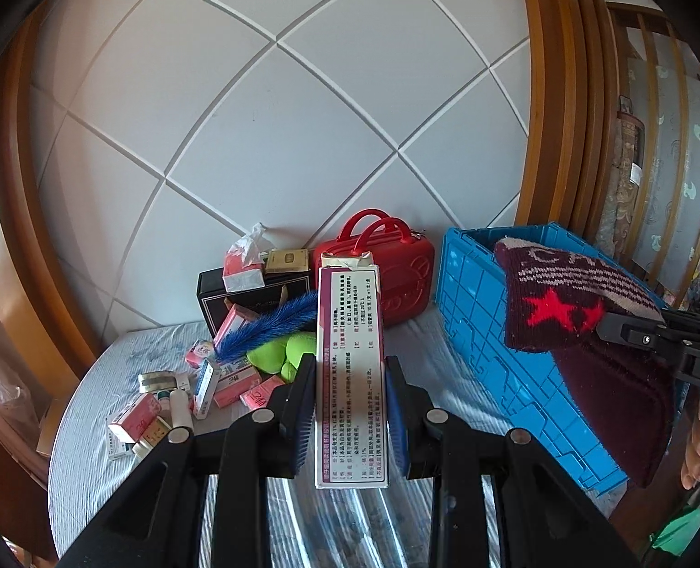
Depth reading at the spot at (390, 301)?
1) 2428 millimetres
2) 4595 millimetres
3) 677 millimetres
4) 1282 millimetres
3) 677 millimetres
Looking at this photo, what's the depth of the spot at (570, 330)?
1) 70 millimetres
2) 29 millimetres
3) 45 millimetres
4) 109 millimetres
4) 109 millimetres
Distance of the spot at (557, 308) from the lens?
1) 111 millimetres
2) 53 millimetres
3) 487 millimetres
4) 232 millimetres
1) 111 millimetres
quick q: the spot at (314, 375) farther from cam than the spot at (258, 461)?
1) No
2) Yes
2) Yes
